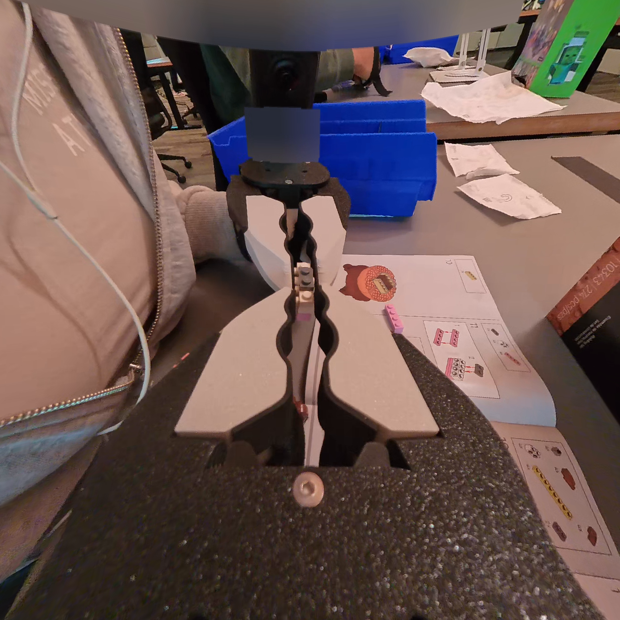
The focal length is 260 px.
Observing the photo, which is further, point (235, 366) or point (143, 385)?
point (143, 385)

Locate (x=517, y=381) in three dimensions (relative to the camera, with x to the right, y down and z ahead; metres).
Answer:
(0.156, 0.054, 0.195)

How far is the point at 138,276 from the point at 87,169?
0.249 ft

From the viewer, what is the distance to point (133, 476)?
0.179ft

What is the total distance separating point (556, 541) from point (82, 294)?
311 millimetres

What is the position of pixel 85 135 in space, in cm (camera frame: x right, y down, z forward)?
(-15.4, -12.0, 17.9)

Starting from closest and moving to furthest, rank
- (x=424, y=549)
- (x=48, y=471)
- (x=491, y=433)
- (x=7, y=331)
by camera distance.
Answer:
(x=424, y=549) < (x=491, y=433) < (x=7, y=331) < (x=48, y=471)

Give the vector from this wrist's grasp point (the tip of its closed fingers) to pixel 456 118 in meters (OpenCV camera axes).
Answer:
(0.306, -0.386, 0.396)

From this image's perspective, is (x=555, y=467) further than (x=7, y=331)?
Yes

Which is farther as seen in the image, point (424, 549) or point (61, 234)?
point (61, 234)

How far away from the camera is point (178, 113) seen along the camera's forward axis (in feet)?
10.972

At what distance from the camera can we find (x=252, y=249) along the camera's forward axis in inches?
6.41

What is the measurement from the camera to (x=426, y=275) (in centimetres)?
29.3

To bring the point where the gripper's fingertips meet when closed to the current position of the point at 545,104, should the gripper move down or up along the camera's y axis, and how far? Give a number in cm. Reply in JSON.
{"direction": "up", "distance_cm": 41.6}

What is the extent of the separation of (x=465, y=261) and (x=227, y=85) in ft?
2.755

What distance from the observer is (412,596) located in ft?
0.124

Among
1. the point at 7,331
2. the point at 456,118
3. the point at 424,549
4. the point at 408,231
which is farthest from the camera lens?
the point at 456,118

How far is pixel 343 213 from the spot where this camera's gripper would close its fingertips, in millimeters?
79

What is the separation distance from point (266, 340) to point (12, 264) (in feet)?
0.486

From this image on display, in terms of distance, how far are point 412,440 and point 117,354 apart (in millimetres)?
206

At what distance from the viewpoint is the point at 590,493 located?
0.155 metres

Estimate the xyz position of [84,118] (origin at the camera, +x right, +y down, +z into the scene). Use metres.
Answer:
(-0.156, -0.132, 0.179)

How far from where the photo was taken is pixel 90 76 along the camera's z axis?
0.168 meters

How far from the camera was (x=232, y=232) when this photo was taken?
1.008 ft

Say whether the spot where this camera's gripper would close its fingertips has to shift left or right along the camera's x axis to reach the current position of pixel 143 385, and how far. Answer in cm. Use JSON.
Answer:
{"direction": "left", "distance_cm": 12.8}

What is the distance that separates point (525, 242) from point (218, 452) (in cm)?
40.2

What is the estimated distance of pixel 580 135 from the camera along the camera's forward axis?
531 millimetres
